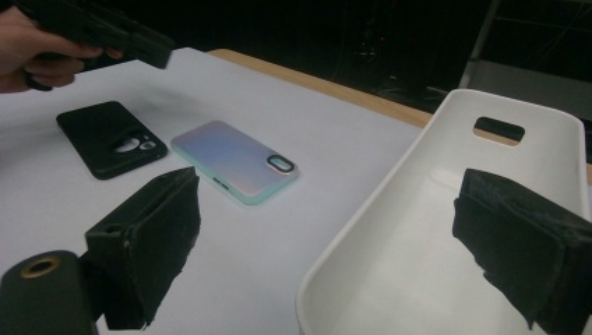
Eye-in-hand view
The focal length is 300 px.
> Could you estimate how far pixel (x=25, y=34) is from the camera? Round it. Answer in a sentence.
Its depth is about 0.27 metres.
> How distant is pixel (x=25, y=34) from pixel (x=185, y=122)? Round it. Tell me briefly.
Looks like 0.17 metres.
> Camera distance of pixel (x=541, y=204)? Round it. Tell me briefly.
0.07 metres, roughly.
